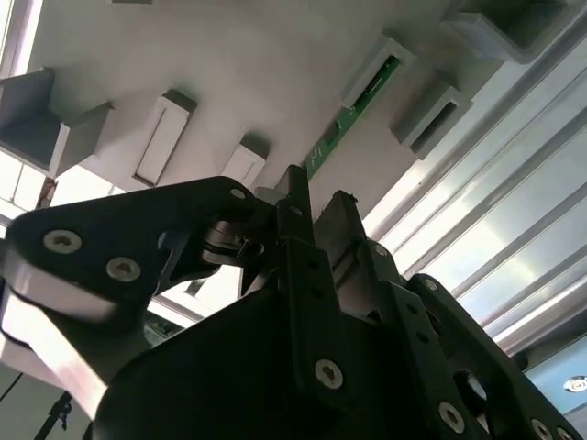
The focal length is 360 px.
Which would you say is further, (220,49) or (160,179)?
(160,179)

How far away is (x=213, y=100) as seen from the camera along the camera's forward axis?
0.642ft

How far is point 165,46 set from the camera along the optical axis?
7.21 inches

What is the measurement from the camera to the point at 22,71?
0.665 ft

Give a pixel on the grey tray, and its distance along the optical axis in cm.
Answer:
(258, 64), 18.6 cm

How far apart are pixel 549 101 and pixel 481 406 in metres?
0.176

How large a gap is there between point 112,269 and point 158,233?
0.62 inches

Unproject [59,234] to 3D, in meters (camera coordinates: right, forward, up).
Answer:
(-0.047, 0.073, -0.003)

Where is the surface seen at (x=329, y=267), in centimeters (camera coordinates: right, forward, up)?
(1.0, 9.6, -1.3)

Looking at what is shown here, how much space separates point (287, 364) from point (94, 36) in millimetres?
194

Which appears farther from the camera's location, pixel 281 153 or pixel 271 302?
pixel 281 153

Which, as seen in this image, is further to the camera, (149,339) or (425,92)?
(425,92)

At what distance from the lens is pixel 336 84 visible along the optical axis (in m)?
0.189

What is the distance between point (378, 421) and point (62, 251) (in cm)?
6.9

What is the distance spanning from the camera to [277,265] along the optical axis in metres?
0.096

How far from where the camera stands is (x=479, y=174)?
21.8 cm

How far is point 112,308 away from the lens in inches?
2.63

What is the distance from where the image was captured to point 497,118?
0.200 m
